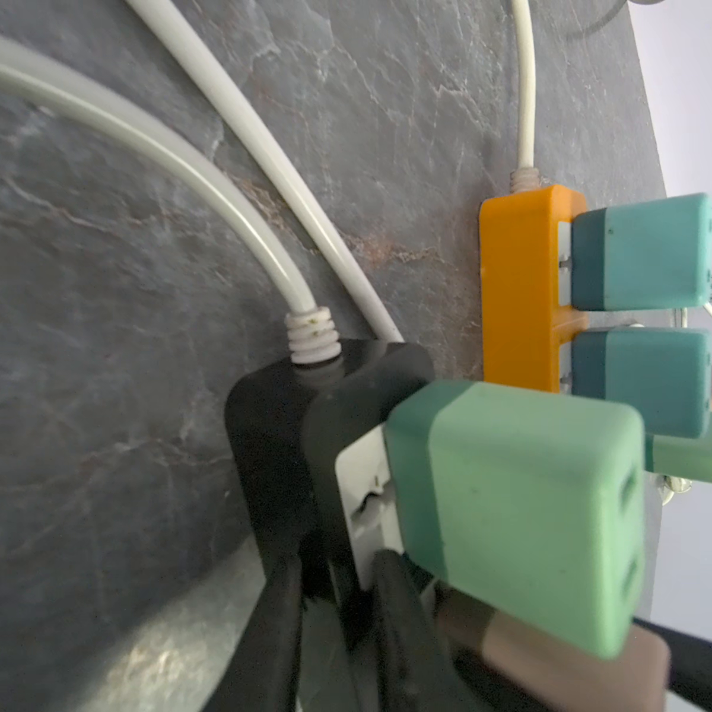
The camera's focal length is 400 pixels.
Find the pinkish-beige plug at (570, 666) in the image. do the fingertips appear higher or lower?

higher

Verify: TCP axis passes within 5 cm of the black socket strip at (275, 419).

yes

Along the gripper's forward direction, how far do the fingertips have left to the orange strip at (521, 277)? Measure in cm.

10.7

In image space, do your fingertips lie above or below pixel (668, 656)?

above

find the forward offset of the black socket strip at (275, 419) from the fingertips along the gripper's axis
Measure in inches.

0.4

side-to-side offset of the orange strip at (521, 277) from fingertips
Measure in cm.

8.7 to the right

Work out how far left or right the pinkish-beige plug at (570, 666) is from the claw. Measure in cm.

5.2 to the right

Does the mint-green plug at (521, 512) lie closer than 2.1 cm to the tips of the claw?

no

